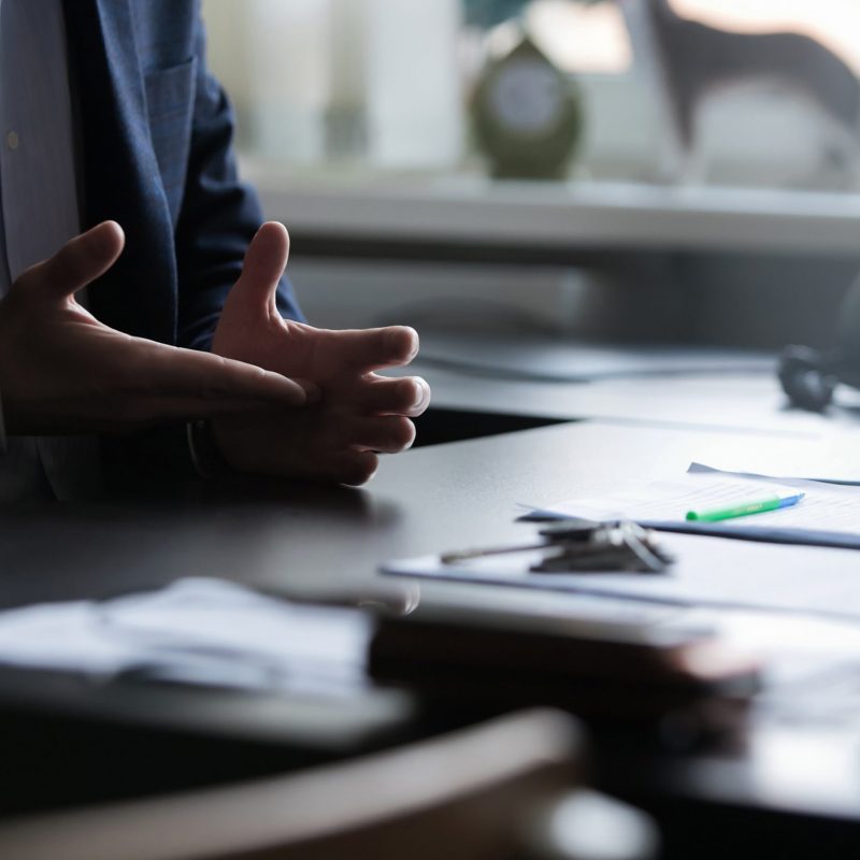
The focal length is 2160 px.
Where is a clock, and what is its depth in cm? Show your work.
Pixel: (527, 115)
Edge pixels: (517, 44), (535, 177)
Apparent size = √((535 − 517)² + (177 − 44)²) = 134 px
Real size ≈ 22.1 cm
Distance = focal length × real size ÷ apparent size = 2160 × 22.1 ÷ 134 = 356.2 cm
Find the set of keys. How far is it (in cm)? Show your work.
Pixel: (586, 549)
Edge pixels: (440, 558), (665, 549)
Apparent size = √((665 − 440)² + (558 − 549)²) = 225 px
Real size ≈ 15.2 cm
Distance = focal length × real size ÷ apparent size = 2160 × 15.2 ÷ 225 = 145.9 cm
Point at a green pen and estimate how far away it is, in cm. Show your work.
Pixel: (744, 510)
Edge pixels: (688, 519), (805, 493)
Apparent size = √((805 − 688)² + (519 − 493)²) = 120 px
Real size ≈ 9.0 cm
Distance = focal length × real size ÷ apparent size = 2160 × 9.0 ÷ 120 = 162.0 cm
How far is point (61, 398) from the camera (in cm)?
174.5
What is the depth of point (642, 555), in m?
1.445
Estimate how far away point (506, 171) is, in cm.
359.2
